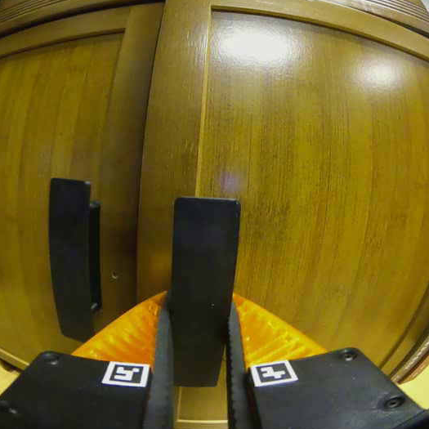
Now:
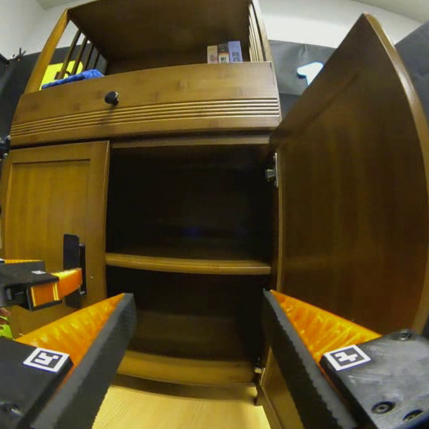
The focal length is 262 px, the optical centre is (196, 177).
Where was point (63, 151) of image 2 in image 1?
[70, 26]
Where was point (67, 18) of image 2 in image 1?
out of view
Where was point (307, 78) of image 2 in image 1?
hidden
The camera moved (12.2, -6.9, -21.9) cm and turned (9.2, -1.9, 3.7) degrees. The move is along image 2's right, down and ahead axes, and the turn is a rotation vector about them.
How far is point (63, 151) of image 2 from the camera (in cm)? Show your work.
In image 1: (70, 26)
Lens distortion: too large to triangulate
Estimated depth: about 43.8 cm
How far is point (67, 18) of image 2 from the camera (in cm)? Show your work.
In image 1: out of view, so can't triangulate
Estimated depth: about 65.0 cm
